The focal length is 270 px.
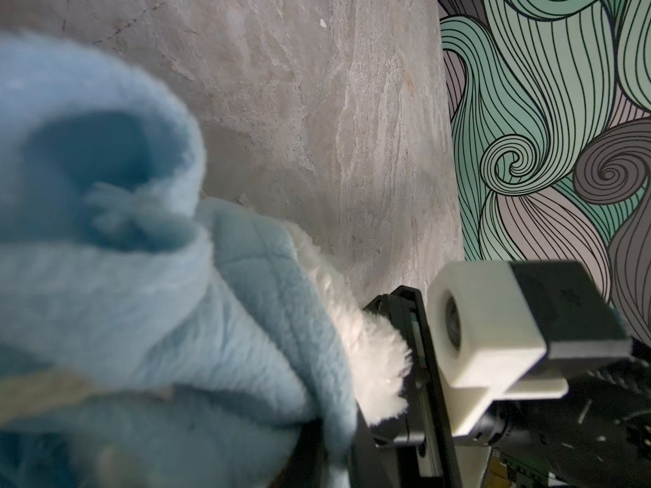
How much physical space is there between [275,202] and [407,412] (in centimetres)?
17.9

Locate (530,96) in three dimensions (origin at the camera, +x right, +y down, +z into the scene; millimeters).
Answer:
(373, -249, 492)

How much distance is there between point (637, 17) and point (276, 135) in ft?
1.814

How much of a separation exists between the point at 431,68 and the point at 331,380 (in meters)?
0.524

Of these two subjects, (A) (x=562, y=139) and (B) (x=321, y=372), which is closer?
(B) (x=321, y=372)

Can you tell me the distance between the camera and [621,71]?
0.413 metres

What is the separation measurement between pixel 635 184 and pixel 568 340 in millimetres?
596

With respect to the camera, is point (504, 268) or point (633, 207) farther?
point (633, 207)

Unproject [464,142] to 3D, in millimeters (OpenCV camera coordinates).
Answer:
(299, -203, 585)

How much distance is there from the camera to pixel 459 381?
87 millimetres

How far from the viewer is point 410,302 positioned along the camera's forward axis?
16.2cm

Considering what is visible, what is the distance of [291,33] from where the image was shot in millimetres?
252

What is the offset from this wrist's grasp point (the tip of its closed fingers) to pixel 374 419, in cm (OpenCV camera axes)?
(1.9, 1.7, 2.2)

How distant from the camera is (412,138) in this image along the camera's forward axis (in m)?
0.414

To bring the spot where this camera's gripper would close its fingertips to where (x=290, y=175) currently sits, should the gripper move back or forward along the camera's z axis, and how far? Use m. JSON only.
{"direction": "forward", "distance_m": 0.160}

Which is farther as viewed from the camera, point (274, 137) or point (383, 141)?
point (383, 141)

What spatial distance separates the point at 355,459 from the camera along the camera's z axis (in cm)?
6.4

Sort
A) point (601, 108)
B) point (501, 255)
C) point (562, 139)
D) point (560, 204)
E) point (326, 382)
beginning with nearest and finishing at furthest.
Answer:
point (326, 382)
point (601, 108)
point (562, 139)
point (560, 204)
point (501, 255)

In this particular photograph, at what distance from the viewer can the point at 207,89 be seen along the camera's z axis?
0.659 feet

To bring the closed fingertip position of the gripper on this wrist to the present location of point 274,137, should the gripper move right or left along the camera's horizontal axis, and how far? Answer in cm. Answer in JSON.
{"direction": "left", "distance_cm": 4.6}

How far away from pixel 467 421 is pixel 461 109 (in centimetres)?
60.5

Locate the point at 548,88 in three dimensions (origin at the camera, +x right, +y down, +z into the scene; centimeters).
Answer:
(38.9, -25.4, 47.1)

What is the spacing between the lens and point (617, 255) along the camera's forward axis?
48.8 cm

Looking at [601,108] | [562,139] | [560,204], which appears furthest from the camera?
[560,204]

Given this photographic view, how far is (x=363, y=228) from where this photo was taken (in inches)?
13.04

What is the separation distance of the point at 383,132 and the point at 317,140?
0.407 feet

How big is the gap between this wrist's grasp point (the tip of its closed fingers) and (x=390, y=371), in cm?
3.4
